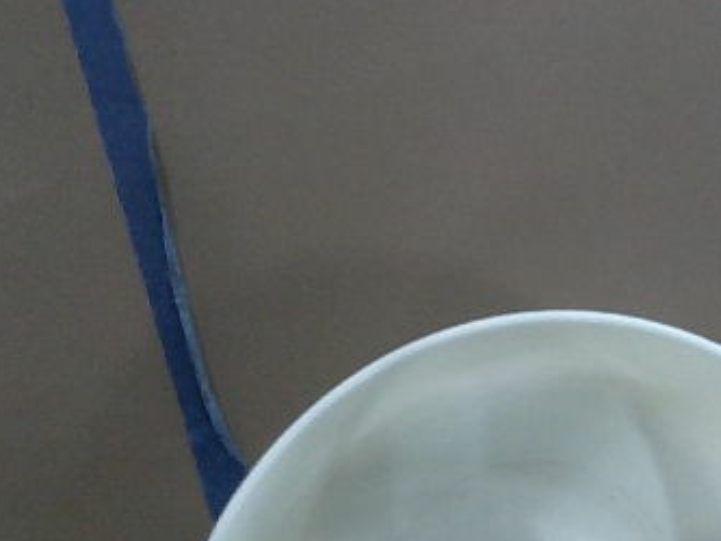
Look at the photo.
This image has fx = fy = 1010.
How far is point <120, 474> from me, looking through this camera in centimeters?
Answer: 21.0
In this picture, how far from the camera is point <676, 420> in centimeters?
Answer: 19.1
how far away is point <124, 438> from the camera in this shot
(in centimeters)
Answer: 21.0
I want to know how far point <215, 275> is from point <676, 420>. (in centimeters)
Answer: 9.6
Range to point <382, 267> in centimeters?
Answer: 20.7
